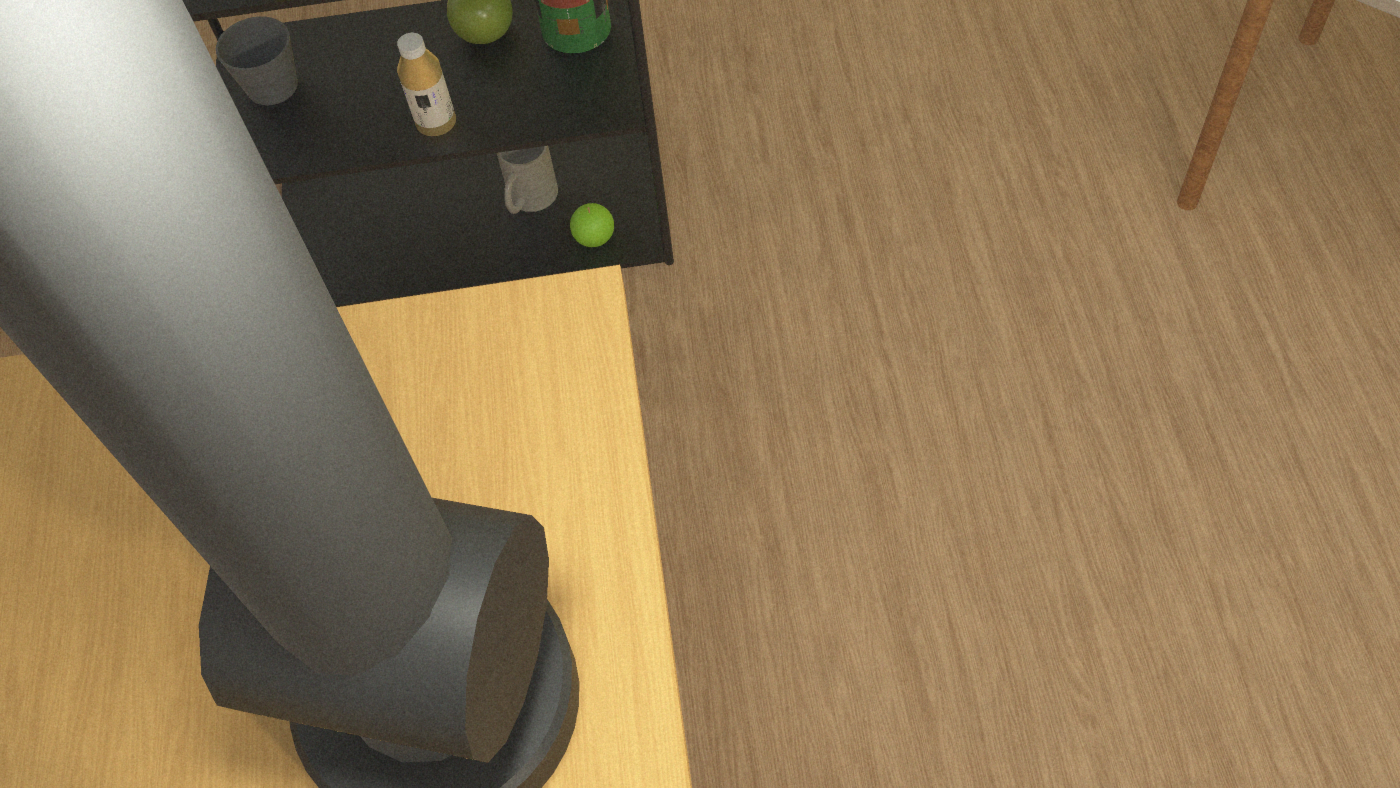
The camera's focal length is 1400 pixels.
the point at (389,670) ↔ the point at (387,587) distance (millimetres) ... 57
the point at (387,587) or the point at (1346,582) in front ... point at (387,587)
the point at (389,670) range from camera (millimetres) ... 564
which farther the point at (492,730) or the point at (1216,463) ... point at (1216,463)
farther one between the point at (332,465) and the point at (261,1) ... point at (261,1)
